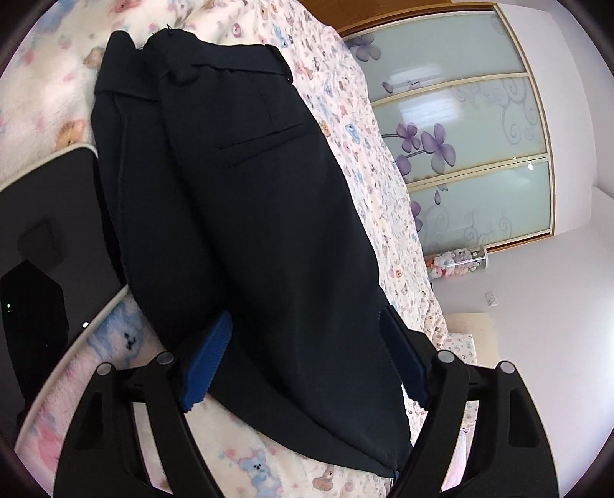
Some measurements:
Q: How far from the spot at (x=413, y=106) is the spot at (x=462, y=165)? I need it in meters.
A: 0.70
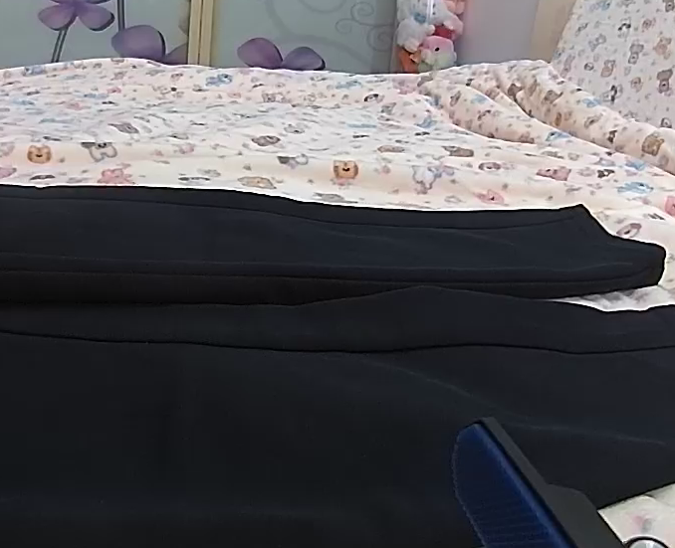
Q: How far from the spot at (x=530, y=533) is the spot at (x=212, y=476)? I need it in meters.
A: 0.13
